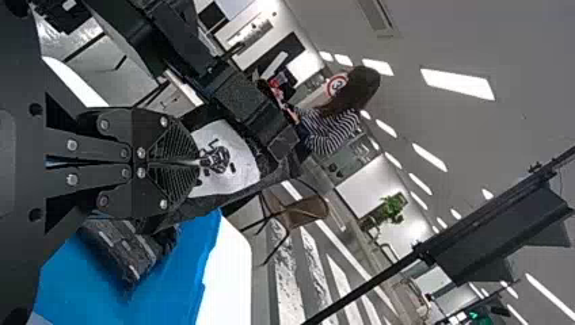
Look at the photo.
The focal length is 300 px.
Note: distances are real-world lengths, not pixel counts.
Input: What is the direct line distance between the point at [379, 26] and the point at [411, 48]? A rough figure will do. Write numbers in words.
Output: Sixty-three centimetres.
Input: I want to know how far the point at [252, 297] is from the camera. A rough figure will do. Write numbers in words.
Output: Two hundred twelve centimetres.
Input: what depth is the point at [484, 103] at
A rough figure will do. Write numbers in words.
Output: Three hundred twenty-two centimetres.
Input: need distance the point at [323, 276] to the point at [252, 297]
A rough figure will do. Write numbers in words.
Output: One hundred ninety-one centimetres.
